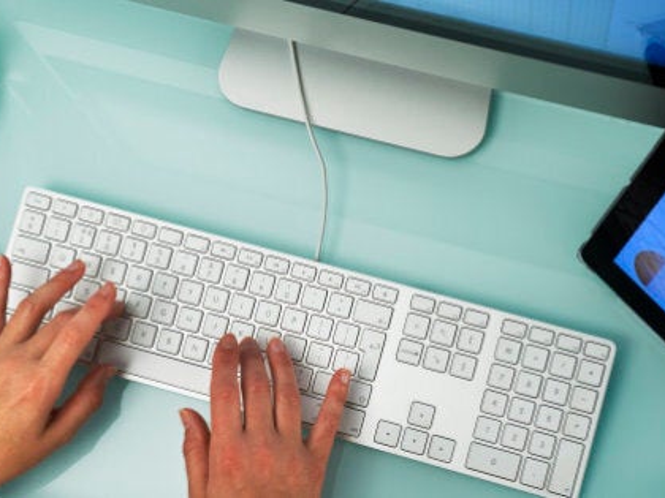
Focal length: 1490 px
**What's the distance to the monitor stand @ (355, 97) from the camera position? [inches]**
41.9 inches

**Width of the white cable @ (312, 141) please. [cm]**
0.3 centimetres

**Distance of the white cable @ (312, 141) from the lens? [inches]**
42.0 inches

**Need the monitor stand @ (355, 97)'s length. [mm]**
192 millimetres

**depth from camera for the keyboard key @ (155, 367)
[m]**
1.046 metres

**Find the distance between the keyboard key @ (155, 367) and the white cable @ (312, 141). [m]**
0.195 metres

